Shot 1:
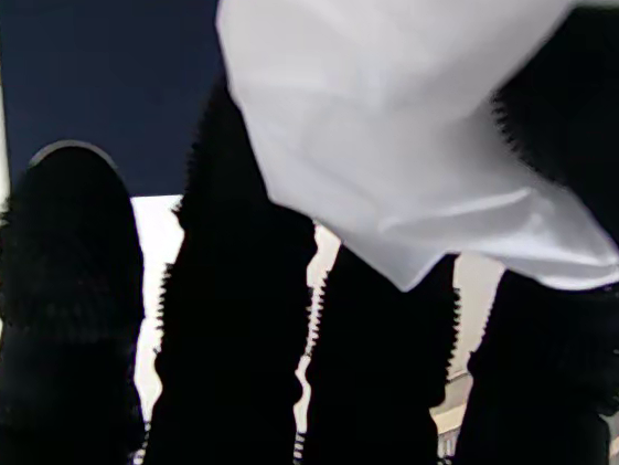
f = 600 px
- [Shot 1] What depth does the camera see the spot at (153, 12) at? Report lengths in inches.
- About 7.9 inches.
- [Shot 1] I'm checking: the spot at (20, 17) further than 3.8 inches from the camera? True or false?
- true
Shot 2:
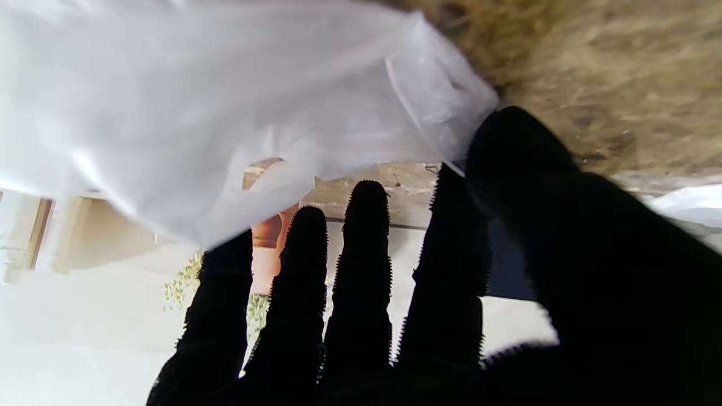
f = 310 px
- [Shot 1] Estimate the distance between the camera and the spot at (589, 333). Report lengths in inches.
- It's about 3.9 inches away.
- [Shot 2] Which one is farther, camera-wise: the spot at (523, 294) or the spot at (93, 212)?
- The spot at (93, 212) lies farther out.
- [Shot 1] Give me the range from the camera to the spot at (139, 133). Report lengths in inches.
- Looks like 7.9 inches.
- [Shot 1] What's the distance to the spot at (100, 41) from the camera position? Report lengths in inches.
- Estimated at 7.7 inches.
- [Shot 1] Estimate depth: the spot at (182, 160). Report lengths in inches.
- Around 8.1 inches.
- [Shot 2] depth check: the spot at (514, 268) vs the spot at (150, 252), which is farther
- The spot at (150, 252) is more distant.
